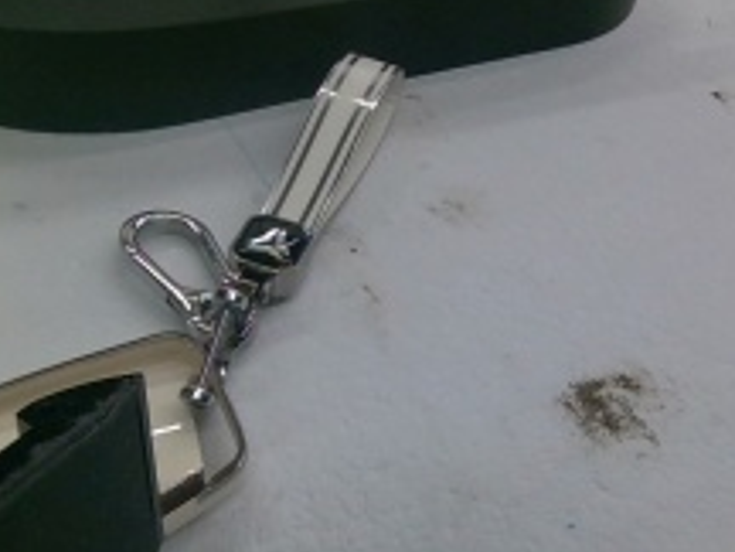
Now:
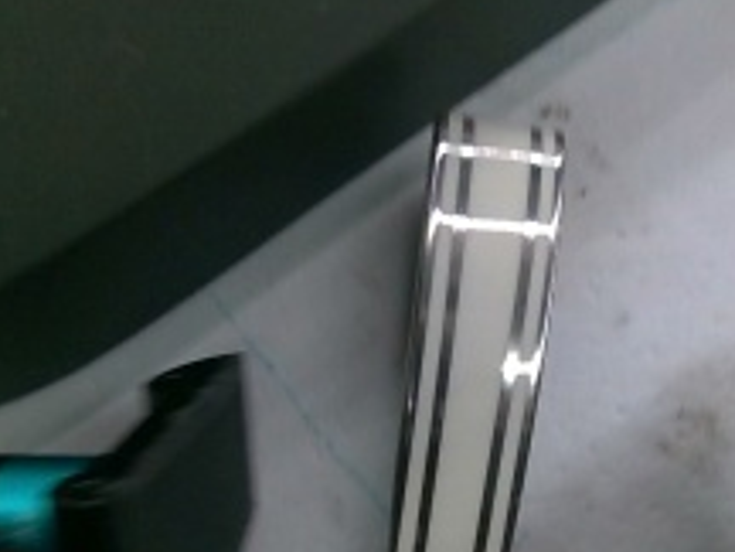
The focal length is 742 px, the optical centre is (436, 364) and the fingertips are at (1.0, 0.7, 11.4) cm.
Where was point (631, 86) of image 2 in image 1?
[455, 96]
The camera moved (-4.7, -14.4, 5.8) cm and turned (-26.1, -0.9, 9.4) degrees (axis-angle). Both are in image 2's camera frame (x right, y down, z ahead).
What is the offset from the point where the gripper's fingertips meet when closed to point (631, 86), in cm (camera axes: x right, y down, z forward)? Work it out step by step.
Same point in image 1: (455, 96)
Lens distortion: small
Without the rotation = (455, 96) rotated by (26.1, 0.9, -9.4) degrees = (381, -402)
Parallax in y = -402 − 86 = -488 px
Pixels from centre = -402 − 364 = -766 px
Depth = (focal length × move down − pixels from centre × move ahead) ÷ parallax = (742 × (-14.4) − (-766) × 5.8) ÷ (-488) = (-10684.8 − (-4442.8)) ÷ (-488) = -6242 ÷ (-488) = 12.8 cm
Right of the camera = (x − centre x) × depth ÷ focal length = (631 − 436) × 12.8 ÷ 742 = 3.4 cm
Down from the camera = (y − centre y) × depth ÷ focal length = (86 − 364) × 12.8 ÷ 742 = -4.8 cm
Offset = (right, down, depth) − fingertips = (3.4, -4.8, 12.8) − (1.0, 0.7, 11.4) = (2.4, -5.5, 1.4) cm
Between the fingers? no
